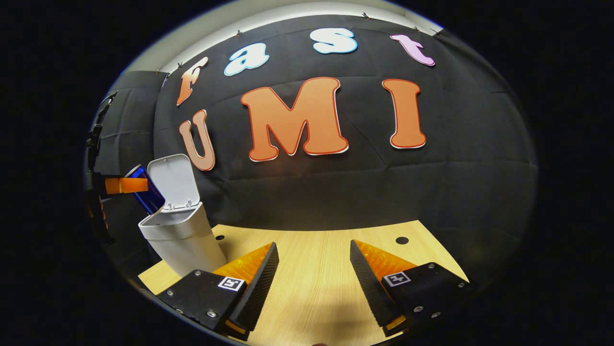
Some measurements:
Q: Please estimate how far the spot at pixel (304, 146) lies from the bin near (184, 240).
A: ~19.4 in
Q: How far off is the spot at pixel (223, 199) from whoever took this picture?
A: About 25.9 in from the camera.
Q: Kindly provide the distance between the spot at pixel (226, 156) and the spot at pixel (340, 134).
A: It's about 18.3 in.
